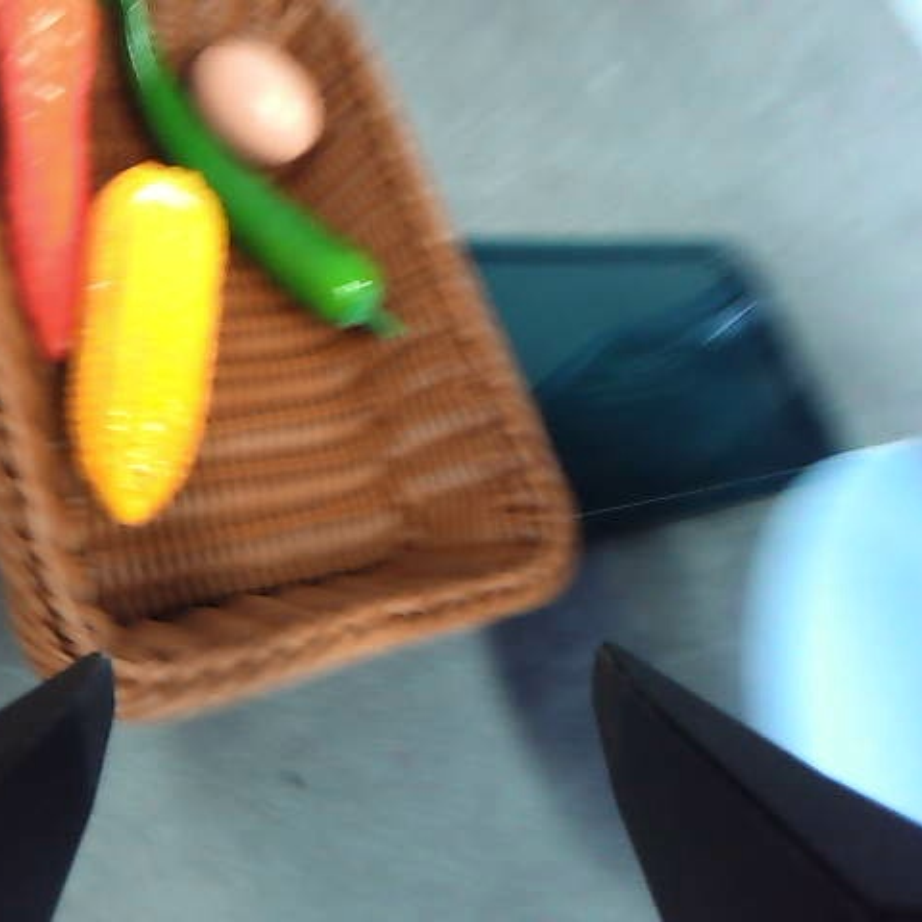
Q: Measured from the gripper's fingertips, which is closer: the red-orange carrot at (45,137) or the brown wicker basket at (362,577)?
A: brown wicker basket
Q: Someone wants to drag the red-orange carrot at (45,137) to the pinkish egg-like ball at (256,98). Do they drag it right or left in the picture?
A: right
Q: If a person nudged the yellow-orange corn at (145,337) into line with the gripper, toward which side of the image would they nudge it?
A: right
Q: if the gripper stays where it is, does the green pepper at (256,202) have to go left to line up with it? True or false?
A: false
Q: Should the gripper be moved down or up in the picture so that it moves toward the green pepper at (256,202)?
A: up
